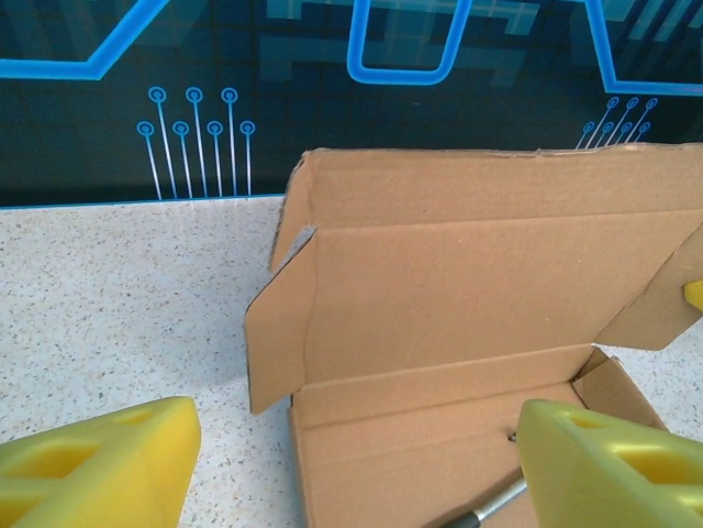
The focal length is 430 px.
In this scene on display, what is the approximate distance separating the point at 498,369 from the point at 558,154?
212mm

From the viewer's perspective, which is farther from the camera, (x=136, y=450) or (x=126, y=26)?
(x=126, y=26)

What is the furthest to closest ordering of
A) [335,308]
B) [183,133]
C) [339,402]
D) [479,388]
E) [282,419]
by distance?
1. [183,133]
2. [479,388]
3. [282,419]
4. [339,402]
5. [335,308]

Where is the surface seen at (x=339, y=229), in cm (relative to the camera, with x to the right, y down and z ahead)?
(-0.5, -1.6, 20.5)

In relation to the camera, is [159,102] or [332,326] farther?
[159,102]

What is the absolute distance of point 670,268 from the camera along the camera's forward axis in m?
0.302

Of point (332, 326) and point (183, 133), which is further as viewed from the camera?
point (183, 133)

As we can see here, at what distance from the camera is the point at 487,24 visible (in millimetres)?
486

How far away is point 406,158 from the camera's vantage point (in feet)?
0.606

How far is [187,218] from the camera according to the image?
503mm

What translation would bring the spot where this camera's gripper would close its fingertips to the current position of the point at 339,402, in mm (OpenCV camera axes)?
(-10, 74, 240)

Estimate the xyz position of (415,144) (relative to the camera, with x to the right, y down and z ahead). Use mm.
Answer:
(87, -161, 580)

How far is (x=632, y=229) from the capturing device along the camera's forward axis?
25.9cm

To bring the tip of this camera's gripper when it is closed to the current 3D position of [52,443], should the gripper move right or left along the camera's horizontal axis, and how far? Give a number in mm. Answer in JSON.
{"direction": "left", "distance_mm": 51}

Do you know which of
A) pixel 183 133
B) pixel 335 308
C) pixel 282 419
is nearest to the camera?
pixel 335 308

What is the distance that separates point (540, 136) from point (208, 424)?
58.1 centimetres

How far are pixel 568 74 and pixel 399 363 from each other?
18.90 inches

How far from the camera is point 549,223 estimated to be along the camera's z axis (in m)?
0.239

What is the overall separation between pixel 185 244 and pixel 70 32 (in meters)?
0.221

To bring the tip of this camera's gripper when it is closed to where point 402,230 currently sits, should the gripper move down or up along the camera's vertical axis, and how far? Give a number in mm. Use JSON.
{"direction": "up", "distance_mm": 51}

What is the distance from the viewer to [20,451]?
67 millimetres

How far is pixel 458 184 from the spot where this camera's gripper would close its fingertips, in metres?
0.140

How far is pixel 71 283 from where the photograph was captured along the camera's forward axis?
0.418 meters

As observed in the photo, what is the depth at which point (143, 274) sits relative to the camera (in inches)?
17.24

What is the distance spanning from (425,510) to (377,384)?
4.07 inches

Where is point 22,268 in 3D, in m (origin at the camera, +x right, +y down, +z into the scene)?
(-0.327, 0.005, 0.420)

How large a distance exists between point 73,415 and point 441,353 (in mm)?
292
